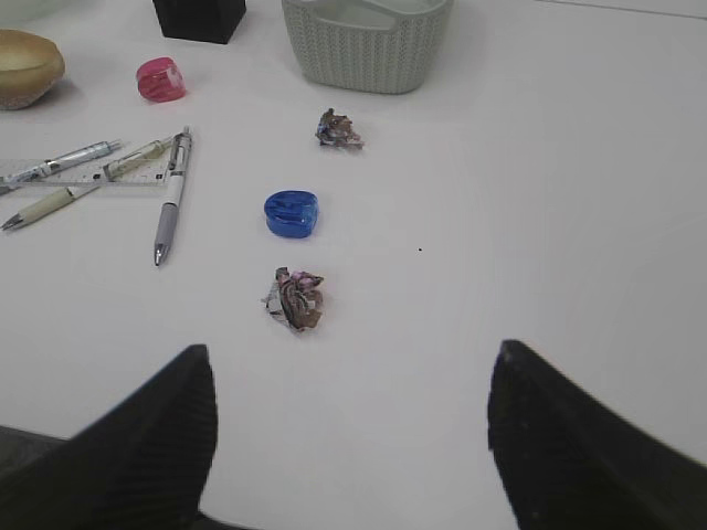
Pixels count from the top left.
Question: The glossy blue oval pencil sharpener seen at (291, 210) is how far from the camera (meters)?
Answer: 0.419 m

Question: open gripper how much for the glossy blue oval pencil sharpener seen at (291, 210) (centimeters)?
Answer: 3.9 cm

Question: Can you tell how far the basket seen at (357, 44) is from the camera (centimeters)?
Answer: 47.8 cm

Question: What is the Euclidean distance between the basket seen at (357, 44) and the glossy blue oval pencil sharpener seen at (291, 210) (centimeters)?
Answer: 16.8 cm

